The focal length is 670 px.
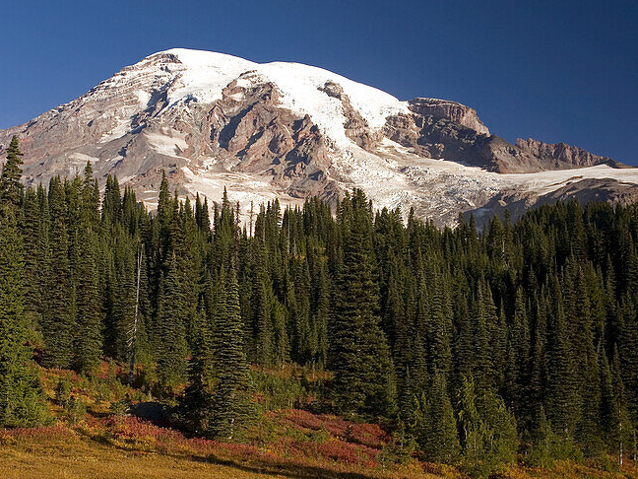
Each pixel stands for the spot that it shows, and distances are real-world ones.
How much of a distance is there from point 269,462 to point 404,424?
80.4 feet

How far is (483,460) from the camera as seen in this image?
6132cm

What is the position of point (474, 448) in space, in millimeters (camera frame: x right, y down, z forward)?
(13580, 18620, 61615)

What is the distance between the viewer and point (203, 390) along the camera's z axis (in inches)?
2336

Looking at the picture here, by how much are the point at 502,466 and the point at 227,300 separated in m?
29.7

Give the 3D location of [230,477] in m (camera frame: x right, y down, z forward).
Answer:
(-6.05, 16.23, 45.44)

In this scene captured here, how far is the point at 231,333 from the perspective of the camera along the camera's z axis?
62.1 meters

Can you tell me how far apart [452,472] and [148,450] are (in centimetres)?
2647

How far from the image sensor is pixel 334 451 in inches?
2338

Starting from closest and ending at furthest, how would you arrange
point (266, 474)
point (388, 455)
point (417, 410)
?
point (266, 474) → point (388, 455) → point (417, 410)

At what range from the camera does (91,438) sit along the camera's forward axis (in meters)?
51.4

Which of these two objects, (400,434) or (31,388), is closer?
(31,388)

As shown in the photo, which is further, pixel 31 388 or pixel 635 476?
pixel 635 476

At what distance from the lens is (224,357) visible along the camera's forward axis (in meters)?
60.1

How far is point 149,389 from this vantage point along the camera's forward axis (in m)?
72.3

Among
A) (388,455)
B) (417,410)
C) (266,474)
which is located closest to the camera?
(266,474)

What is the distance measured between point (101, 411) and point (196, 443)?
441 inches

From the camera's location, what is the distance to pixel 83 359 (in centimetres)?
7431

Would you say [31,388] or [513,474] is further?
[513,474]

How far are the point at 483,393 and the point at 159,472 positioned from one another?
46.5 m

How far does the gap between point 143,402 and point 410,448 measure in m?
25.2

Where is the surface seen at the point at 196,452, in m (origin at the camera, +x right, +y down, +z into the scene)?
(-9.73, 16.89, 52.45)

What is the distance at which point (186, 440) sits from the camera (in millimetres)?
55529
